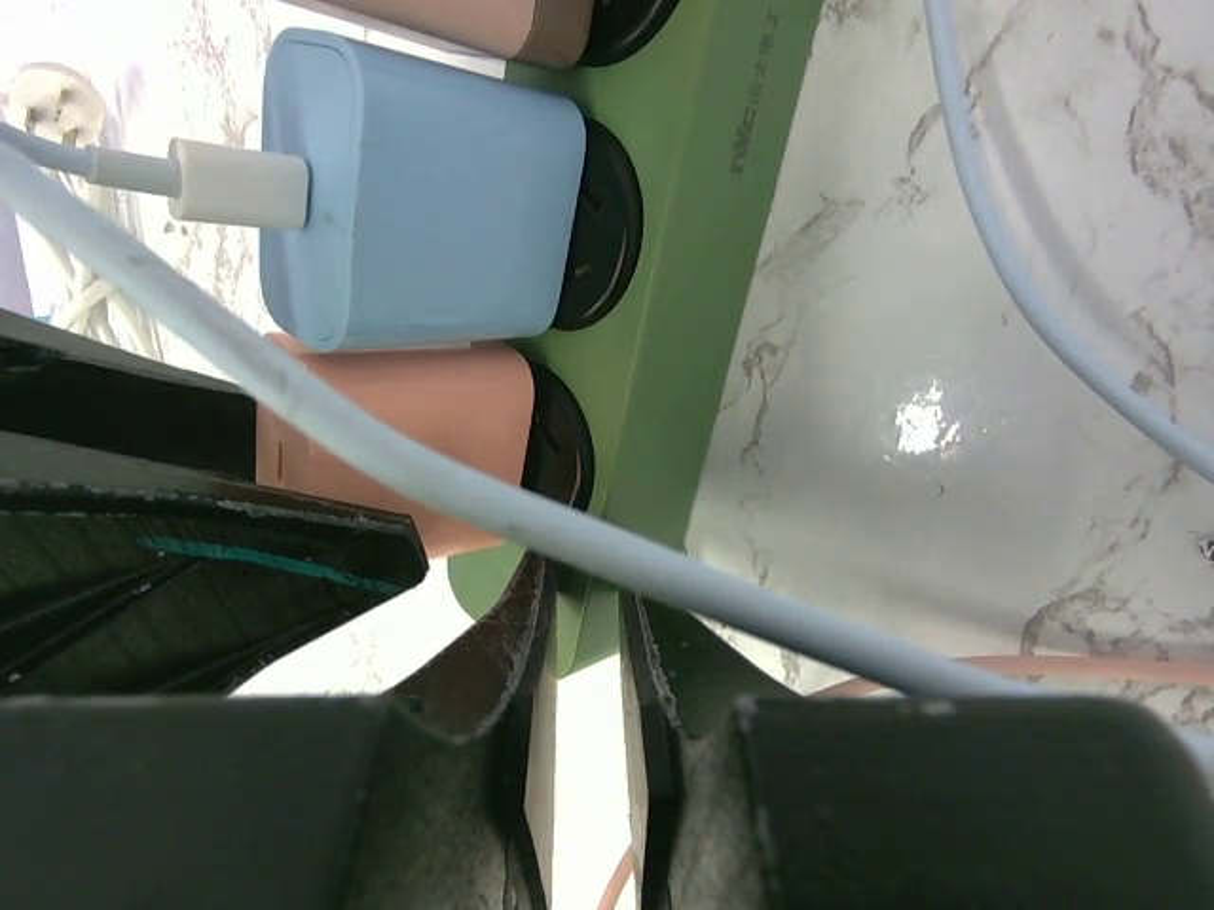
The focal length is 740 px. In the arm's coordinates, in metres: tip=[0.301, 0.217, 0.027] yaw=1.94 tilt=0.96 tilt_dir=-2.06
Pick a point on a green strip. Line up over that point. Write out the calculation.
Green strip: at (706, 285)
Spot straight below the gripper: (594, 560)
Error right in the image: about 0.022 m
Error up in the image: about 0.054 m
Image right, in the arm's axes = (cos(yaw), sin(yaw)) = (cos(1.94), sin(1.94)) = (-0.361, 0.933)
Image up, in the arm's axes = (-sin(yaw), cos(yaw)) = (-0.933, -0.361)
Move = error right * image right + error up * image up = 0.022 * (-0.361, 0.933) + 0.054 * (-0.933, -0.361) = (-0.058, 0.001) m
Target = tip + move = (0.301, 0.217) + (-0.058, 0.001) = (0.243, 0.218) m
Distance to move = sqrt((-0.058)^2 + 0.001^2) = 0.058 m
Already lined up (within 0.02 m)? 0.058 >= 0.02, so no
